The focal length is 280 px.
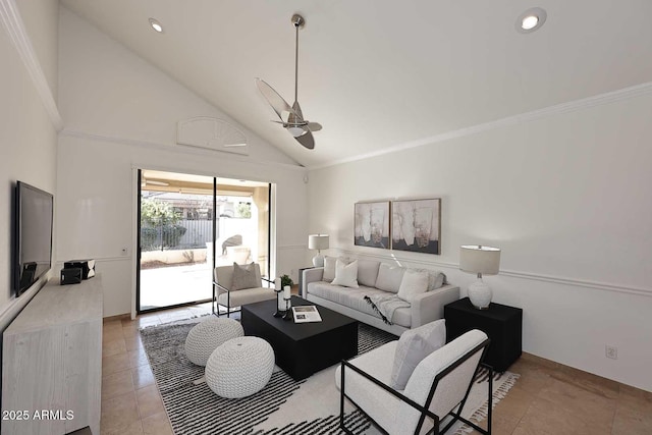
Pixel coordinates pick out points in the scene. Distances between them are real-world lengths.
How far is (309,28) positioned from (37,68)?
237cm

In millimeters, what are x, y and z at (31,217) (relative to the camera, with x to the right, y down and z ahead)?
(-2374, 0, 2291)

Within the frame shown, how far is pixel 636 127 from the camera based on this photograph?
101 inches

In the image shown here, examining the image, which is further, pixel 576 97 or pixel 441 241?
pixel 441 241

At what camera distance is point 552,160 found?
3.02m

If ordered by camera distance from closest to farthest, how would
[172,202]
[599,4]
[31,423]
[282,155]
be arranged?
1. [31,423]
2. [599,4]
3. [172,202]
4. [282,155]

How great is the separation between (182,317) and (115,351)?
1.12 m

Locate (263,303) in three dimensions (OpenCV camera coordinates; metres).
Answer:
(-0.81, 1.11, 3.69)

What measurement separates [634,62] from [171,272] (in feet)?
20.1

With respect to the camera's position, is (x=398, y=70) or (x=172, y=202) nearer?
(x=398, y=70)

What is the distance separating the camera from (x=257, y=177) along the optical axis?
5691 mm

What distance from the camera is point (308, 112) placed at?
4.32 metres

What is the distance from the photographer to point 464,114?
347cm

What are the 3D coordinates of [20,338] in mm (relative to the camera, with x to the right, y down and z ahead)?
(-1827, 726, 1704)

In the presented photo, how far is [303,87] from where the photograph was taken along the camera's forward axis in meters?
3.81

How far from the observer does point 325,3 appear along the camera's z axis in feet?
8.52

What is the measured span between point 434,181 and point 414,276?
139 centimetres

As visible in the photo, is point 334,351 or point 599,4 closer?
point 599,4

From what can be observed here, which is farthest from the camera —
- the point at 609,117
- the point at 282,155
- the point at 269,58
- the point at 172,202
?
the point at 282,155

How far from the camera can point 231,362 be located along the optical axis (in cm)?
238

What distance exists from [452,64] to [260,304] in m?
3.46

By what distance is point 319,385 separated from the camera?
2.61 meters

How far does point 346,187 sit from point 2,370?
4.69 m
